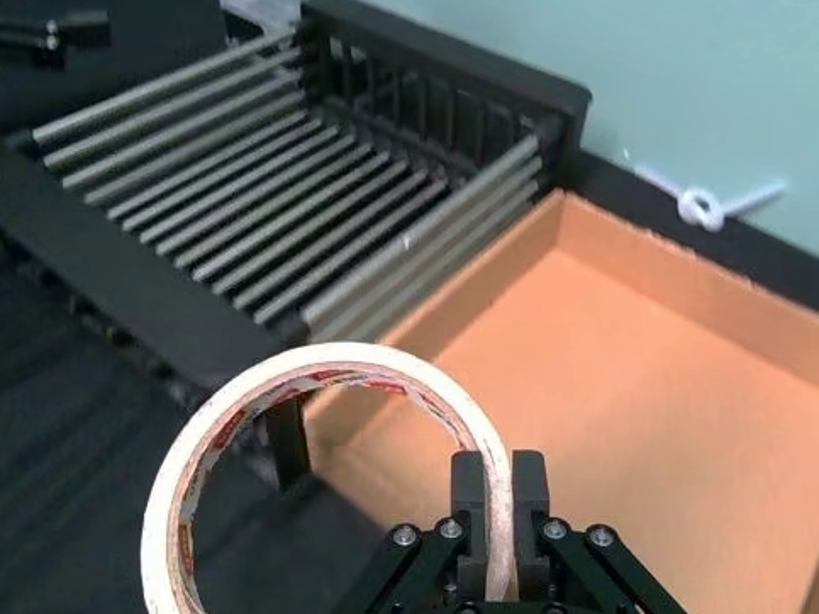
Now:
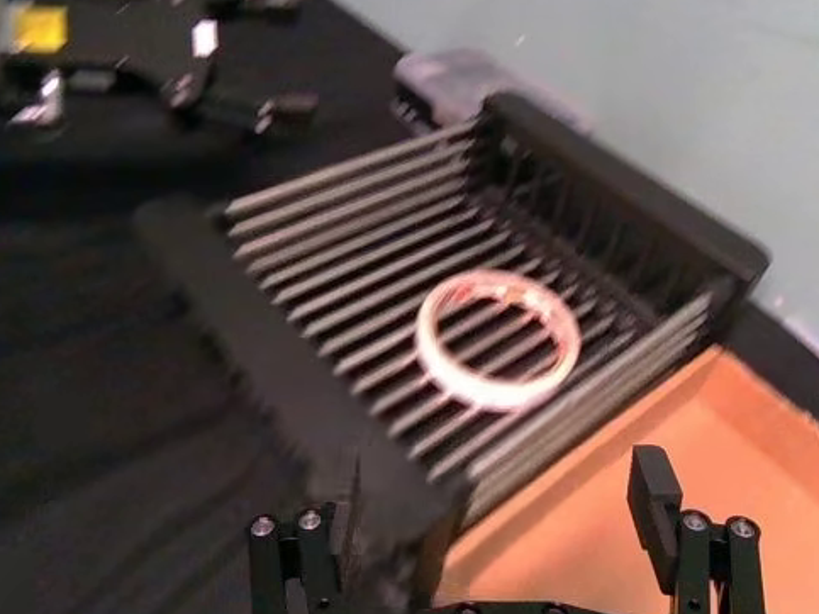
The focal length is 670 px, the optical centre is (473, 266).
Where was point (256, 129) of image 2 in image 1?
[45, 46]
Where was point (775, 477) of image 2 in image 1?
[635, 301]
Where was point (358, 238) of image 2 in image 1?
[199, 162]
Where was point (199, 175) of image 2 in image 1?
hidden
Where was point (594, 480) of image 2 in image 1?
[461, 334]
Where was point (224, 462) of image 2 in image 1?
[79, 387]
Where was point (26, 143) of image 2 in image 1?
out of view
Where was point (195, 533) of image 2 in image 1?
[54, 456]
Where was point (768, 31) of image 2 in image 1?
out of view
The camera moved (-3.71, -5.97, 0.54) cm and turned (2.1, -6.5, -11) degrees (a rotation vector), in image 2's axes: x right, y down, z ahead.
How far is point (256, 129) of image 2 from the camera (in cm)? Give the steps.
Match in image 1: (45, 46)
Lens distortion: small
With the camera's turn undone = (45, 46) rotated by (-2.1, 6.5, 11) degrees = (192, 20)
Disparity in y = 20 - 129 = -109 px
Pixels from centre = 20 - 266 = -246 px
Depth = (focal length * move down - pixels from centre * move ahead) / disparity = (670 * (-5.97) - (-246) * 0.54) / (-109) = (-3999.9 - (-132.84)) / (-109) = -3867.06 / (-109) = 35.5 cm
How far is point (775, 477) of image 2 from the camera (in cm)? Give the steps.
Match in image 1: (635, 301)
Lens distortion: small
With the camera's turn undone = (635, 301) rotated by (-2.1, 6.5, 11) degrees = (706, 366)
Disparity in y = 366 - 477 = -111 px
Pixels from centre = 366 - 266 = 100 px
Depth = (focal length * move down - pixels from centre * move ahead) / disparity = (670 * (-5.97) - 100 * 0.54) / (-111) = (-3999.9 - 54) / (-111) = -4053.9 / (-111) = 36.5 cm
